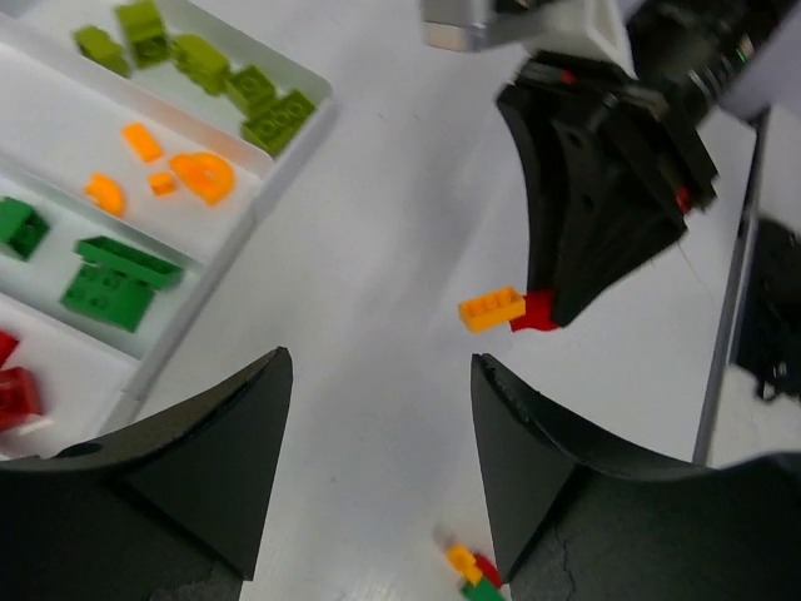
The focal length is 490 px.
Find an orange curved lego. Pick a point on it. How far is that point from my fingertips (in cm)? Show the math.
Where the fingertips would meet: at (379, 362), depth ≈ 14.9 cm
Orange curved lego: at (107, 193), depth ≈ 37.2 cm
Ahead = object depth - fingertip depth = 37.2 - 14.9 = 22.3 cm
Right of the fingertips ≈ -21.8 cm
Down from the fingertips ≈ -10.2 cm
Total distance = √(ahead² + right² + down²) = √(22.3² + (-21.8)² + (-10.2)²) = 32.8 cm
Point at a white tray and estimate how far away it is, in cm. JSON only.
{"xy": [68, 107], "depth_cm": 39.4}
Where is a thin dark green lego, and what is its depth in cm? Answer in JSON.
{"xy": [23, 228], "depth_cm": 33.6}
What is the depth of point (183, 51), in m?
0.409
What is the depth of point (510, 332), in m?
0.431
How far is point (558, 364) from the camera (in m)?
0.432
